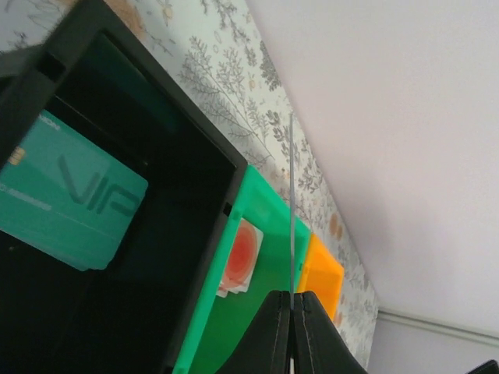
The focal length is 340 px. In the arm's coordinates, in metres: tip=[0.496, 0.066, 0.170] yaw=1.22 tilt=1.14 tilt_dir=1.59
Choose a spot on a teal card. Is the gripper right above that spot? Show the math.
Teal card: at (62, 198)
Going straight down, the gripper lands at: (13, 244)
Offset right in the image ≈ 0.016 m
Offset up in the image ≈ 0.022 m
Image right, in the arm's axes = (cos(yaw), sin(yaw)) = (cos(1.22), sin(1.22)) = (0.344, 0.939)
Image up, in the arm's axes = (-sin(yaw), cos(yaw)) = (-0.939, 0.344)
Move = offset right × image right + offset up × image up = 0.016 × (0.344, 0.939) + 0.022 × (-0.939, 0.344) = (-0.015, 0.023) m
Goal = tip + move = (0.496, 0.066) + (-0.015, 0.023) = (0.481, 0.089) m
Distance to move = √((-0.015)² + 0.023²) = 0.027 m
Lined up (within 0.02 m)? 0.027 ≥ 0.02, so no
